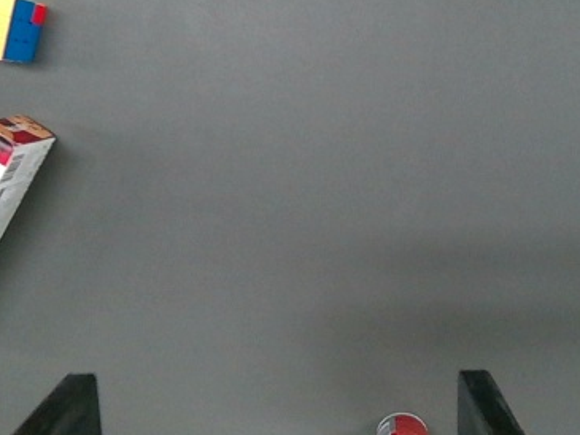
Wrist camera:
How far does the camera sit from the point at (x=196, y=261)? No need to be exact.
Close to 0.61m.
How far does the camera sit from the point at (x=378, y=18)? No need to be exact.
Close to 0.55m.
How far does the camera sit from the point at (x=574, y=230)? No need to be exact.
Close to 0.58m.
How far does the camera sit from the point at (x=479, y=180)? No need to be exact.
Close to 0.57m.
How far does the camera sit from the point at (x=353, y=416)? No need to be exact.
Close to 0.63m.
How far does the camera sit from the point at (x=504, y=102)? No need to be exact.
Close to 0.55m.
